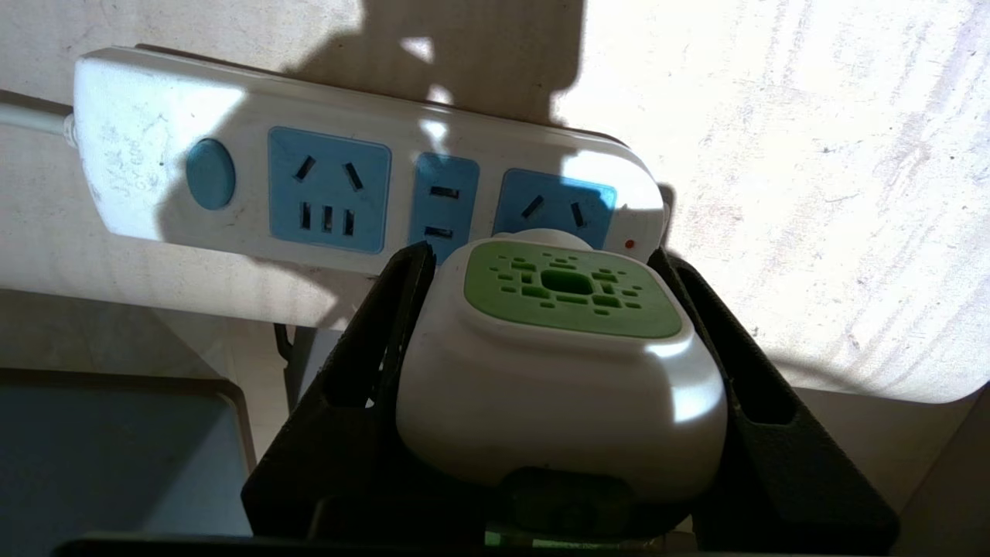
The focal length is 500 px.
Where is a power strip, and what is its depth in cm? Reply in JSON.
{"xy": [154, 124], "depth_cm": 12.6}
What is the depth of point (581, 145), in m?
0.13
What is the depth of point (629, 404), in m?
0.07
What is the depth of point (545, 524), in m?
0.07
